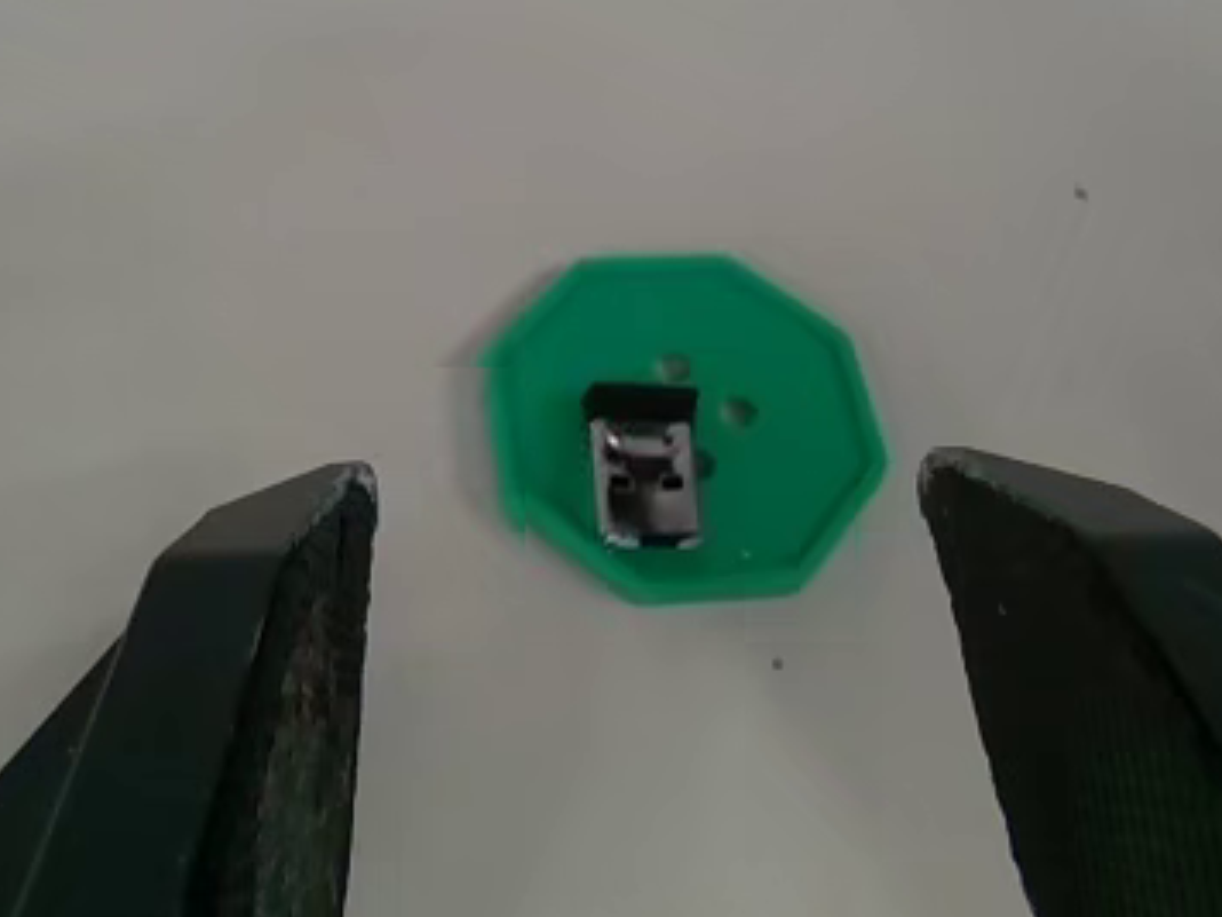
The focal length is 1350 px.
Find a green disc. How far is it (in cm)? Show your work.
Pixel: (787, 444)
Opposite edges: (519, 316), (840, 535)
Size in pixels = sqrt((840 - 519)^2 + (535 - 316)^2) = 389 px
Real size ≈ 4.7 cm
Depth = focal length * real size / size in pixels = 1350 * 4.7 / 389 = 16.3 cm
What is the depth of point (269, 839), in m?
0.067
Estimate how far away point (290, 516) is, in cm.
8.2
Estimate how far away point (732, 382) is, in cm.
16.7
